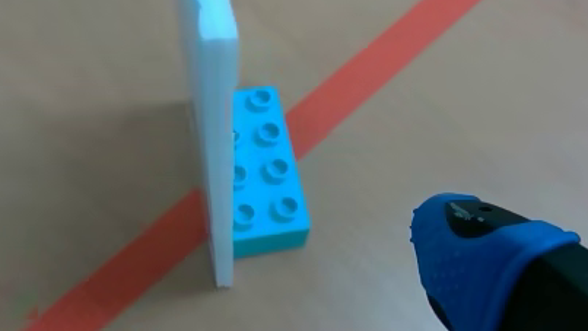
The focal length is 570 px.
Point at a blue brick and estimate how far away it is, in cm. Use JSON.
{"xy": [272, 216], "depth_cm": 21.2}
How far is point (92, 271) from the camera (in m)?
0.230
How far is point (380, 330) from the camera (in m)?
0.214
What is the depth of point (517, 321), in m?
0.086
